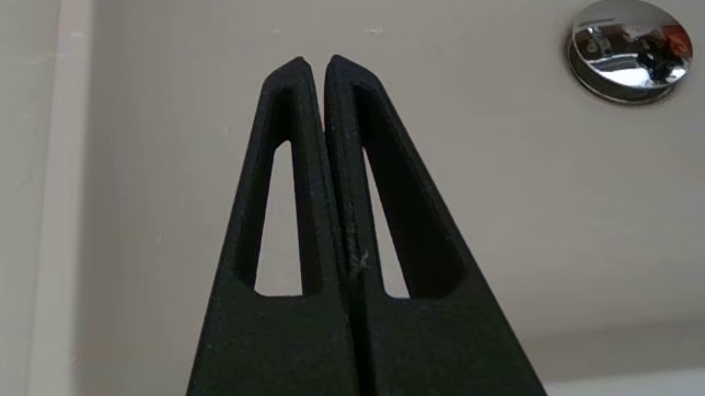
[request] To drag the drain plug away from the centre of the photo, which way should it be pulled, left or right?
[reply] right
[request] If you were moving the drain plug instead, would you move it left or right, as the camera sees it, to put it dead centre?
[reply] left
